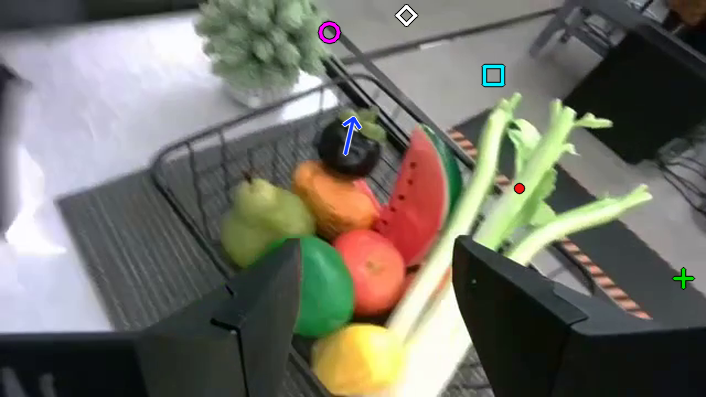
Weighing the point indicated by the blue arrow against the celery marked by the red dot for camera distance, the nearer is the celery marked by the red dot.
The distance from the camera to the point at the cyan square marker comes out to 8.1 feet.
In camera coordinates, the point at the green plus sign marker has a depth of 6.1 feet.
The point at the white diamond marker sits 8.5 feet from the camera.
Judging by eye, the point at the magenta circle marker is 7.2 feet from the camera.
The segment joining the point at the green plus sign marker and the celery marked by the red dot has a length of 7.5 feet.
